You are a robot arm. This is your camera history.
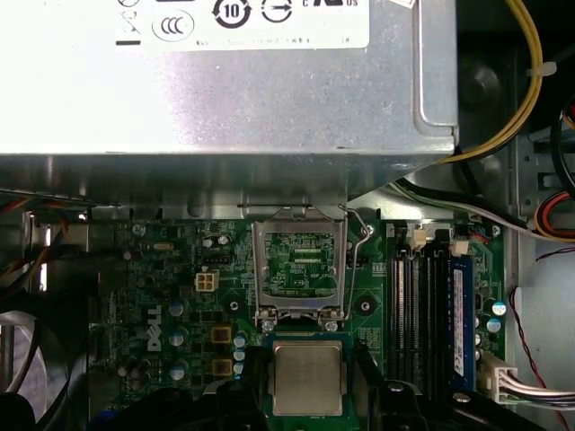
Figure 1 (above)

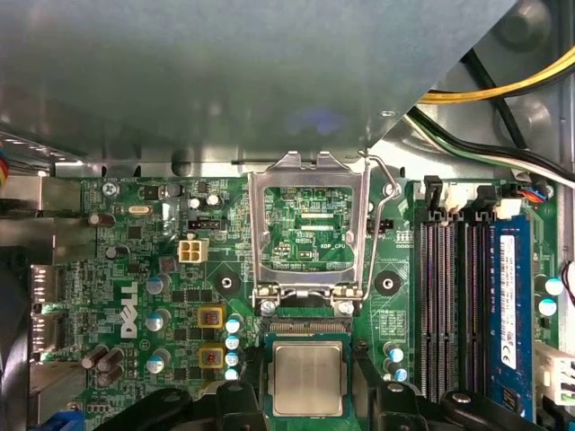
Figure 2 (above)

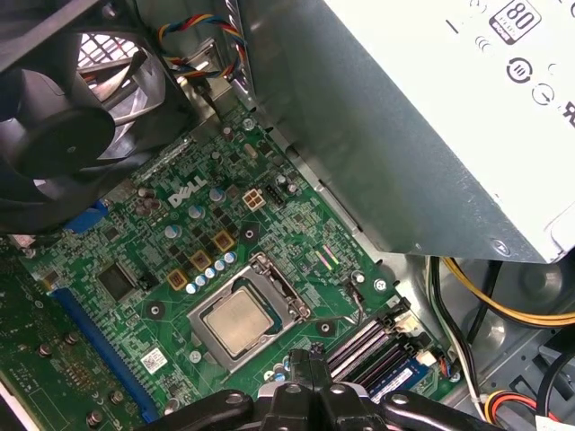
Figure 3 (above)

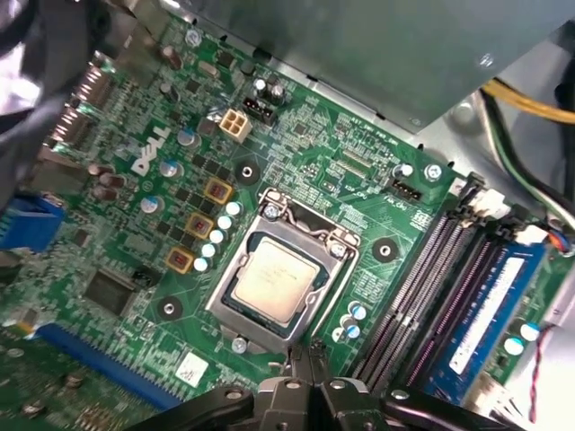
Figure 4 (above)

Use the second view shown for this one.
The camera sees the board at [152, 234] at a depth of 16.8 centimeters.
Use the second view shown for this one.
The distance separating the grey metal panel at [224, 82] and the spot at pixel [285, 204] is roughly 9.2 centimeters.
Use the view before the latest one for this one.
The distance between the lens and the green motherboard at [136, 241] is 22.4 centimeters.
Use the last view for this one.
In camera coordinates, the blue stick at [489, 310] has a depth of 14.6 centimeters.
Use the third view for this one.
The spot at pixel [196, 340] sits 21.8 centimeters from the camera.
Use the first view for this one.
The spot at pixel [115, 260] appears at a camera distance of 19.5 centimeters.
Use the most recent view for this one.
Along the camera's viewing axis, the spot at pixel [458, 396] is 13.8 centimeters out.
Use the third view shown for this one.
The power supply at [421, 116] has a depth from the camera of 8.8 centimeters.
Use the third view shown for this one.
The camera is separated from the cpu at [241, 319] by 21.6 centimeters.
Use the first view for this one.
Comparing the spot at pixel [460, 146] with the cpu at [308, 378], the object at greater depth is the spot at pixel [460, 146].
